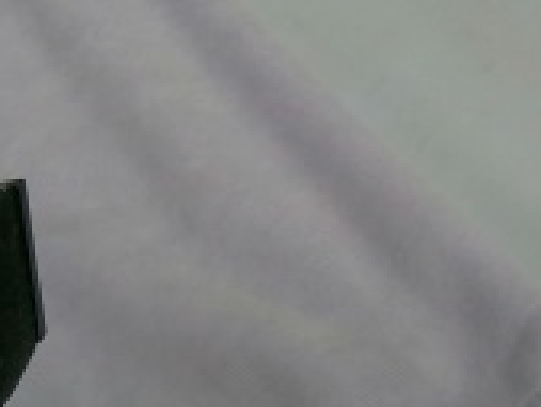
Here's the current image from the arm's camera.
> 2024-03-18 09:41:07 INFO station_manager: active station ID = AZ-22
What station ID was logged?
The logged station ID is AZ-22.
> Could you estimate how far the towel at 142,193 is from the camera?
22.5 cm
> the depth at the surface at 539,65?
23.7 cm
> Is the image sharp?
No, the image is blurry and low in detail.
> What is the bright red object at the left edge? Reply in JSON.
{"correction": "The object at the left edge is not bright red; it is very dark, nearly black."}
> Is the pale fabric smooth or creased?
Creased, with soft folds
